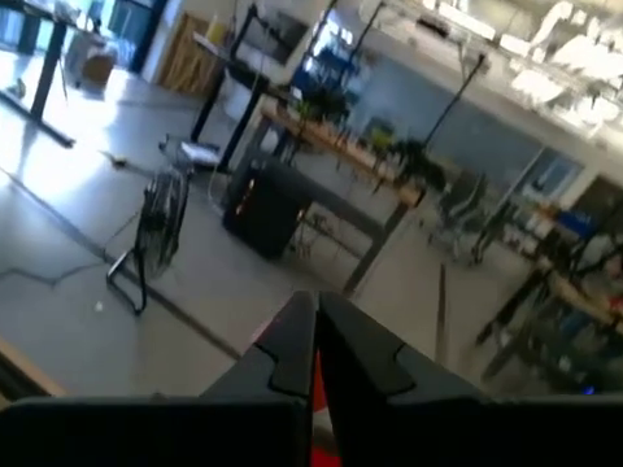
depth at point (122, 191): 2.66 metres
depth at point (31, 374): 0.42 metres
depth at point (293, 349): 0.07 metres
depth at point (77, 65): 3.82 metres
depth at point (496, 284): 4.76 metres
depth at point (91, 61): 3.91 metres
